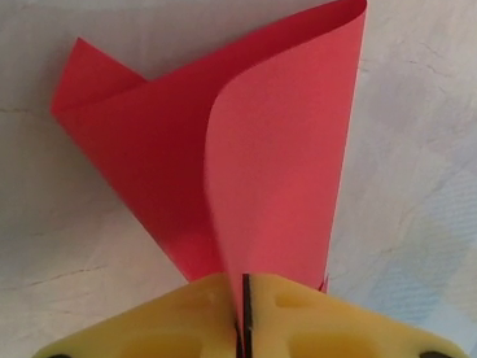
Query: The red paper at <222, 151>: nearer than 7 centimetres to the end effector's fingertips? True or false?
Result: True.
